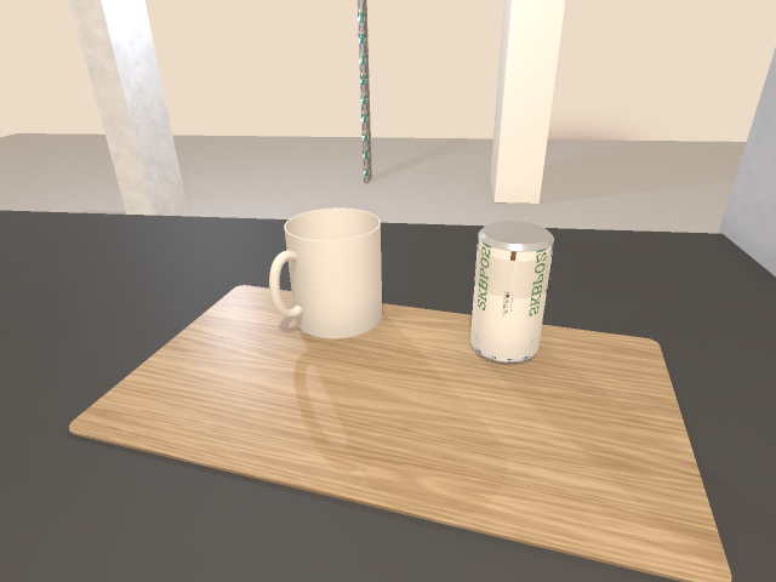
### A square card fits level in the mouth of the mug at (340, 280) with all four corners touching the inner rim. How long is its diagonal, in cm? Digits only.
9

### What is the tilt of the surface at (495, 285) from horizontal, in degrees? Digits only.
90

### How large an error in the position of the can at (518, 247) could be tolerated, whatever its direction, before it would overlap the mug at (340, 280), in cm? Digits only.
10

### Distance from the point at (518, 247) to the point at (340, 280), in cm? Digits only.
17

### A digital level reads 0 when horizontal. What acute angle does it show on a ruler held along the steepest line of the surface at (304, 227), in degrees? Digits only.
90

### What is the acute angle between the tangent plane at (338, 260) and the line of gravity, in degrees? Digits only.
0

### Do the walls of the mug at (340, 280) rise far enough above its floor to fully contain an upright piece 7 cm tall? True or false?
true

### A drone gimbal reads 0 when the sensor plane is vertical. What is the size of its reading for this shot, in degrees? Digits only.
28

